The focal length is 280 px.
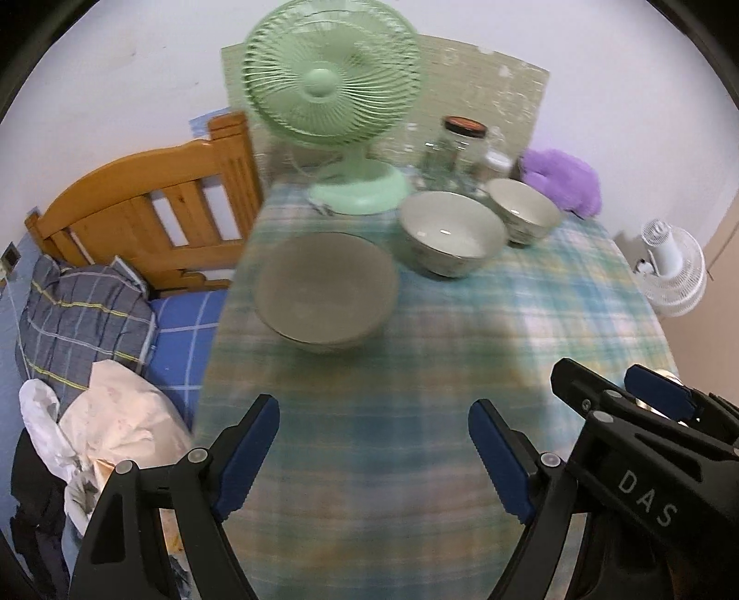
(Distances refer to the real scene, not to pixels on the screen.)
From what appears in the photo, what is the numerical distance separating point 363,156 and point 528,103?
357 mm

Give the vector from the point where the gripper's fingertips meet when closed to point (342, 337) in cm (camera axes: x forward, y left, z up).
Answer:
(8.5, 2.2, 2.3)

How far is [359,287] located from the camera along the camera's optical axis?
0.868ft

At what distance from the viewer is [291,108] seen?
23.9cm

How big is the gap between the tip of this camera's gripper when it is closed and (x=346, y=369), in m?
0.141

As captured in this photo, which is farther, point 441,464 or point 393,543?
point 441,464

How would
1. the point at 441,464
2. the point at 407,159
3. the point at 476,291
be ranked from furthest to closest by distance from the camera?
the point at 407,159 > the point at 476,291 > the point at 441,464

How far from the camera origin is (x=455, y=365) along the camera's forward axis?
0.906 ft

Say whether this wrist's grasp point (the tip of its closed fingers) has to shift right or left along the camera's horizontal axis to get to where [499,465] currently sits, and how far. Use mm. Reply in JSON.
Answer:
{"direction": "right", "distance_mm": 40}

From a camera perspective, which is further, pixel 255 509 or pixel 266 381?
pixel 266 381

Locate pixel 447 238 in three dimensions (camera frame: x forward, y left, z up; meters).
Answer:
(0.344, -0.097, 0.107)

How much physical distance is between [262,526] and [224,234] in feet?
2.134

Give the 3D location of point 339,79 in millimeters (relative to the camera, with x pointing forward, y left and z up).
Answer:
(206, 33, 243)

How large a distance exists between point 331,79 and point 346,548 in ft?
1.412

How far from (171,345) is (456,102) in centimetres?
83.4

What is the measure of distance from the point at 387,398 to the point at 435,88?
508mm

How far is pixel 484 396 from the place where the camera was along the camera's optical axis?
0.849 ft

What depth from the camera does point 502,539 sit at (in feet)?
0.589

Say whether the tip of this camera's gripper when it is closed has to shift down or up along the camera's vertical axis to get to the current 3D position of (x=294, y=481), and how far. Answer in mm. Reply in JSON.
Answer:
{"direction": "down", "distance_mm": 102}

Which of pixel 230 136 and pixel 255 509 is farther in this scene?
pixel 230 136

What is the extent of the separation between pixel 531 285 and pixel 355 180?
0.314 m

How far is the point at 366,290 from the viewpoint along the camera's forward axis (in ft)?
0.853

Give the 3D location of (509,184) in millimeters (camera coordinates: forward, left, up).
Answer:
(378, -220, 220)

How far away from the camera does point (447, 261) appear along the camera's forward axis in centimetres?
27.8

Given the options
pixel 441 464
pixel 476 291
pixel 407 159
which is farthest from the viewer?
pixel 407 159

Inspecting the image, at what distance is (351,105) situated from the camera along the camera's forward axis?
237mm

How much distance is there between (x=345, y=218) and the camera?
1.312 feet
